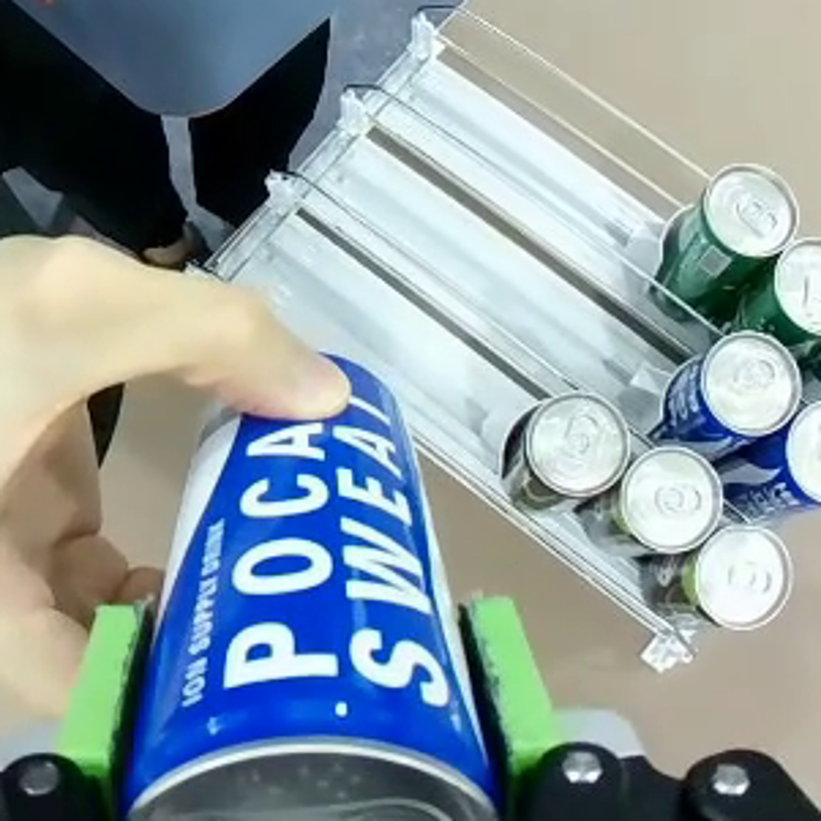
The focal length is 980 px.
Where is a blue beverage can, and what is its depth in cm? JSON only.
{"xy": [312, 789], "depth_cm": 9.8}
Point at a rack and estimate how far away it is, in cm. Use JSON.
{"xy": [462, 244], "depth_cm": 61.6}
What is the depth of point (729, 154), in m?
0.62
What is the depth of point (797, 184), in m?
0.61
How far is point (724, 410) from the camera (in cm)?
44.2
